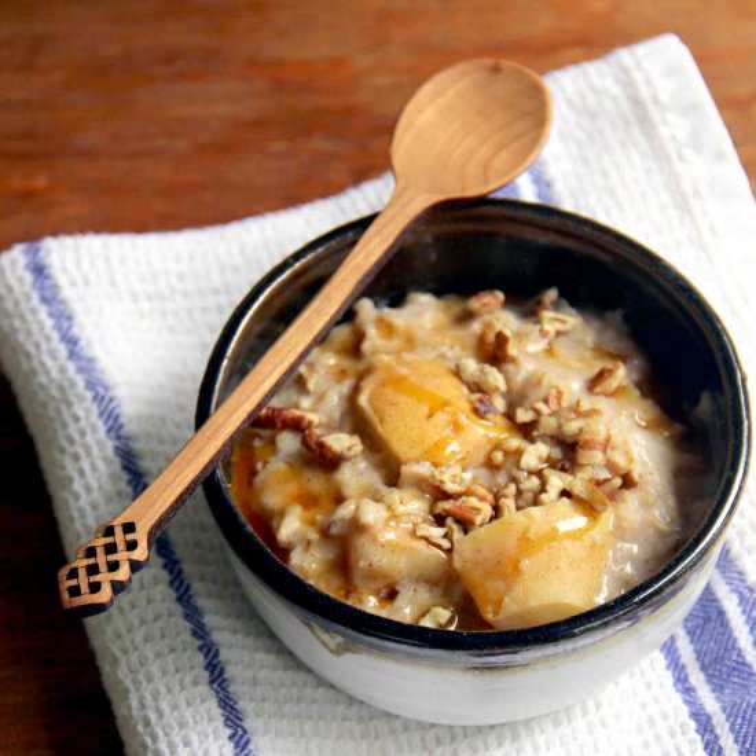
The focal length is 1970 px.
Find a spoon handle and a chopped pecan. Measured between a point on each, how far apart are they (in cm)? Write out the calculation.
Spoon handle: at (227, 421), depth ≈ 45.4 cm
Chopped pecan: at (285, 419), depth ≈ 47.9 cm
Difference in the image plane ≈ 1.2 cm
Depth difference = 47.9 − 45.4 = 2.5 cm
Total distance = √(difference in the image plane² + depth difference²) = √(1.2² + 2.5²) = 2.8 cm
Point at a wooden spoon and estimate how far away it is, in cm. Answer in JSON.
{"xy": [429, 175], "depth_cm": 51.3}
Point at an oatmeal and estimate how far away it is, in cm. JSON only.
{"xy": [466, 462], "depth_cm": 46.5}
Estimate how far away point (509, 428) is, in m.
0.473
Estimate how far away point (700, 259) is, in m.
0.554
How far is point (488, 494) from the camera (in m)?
0.457
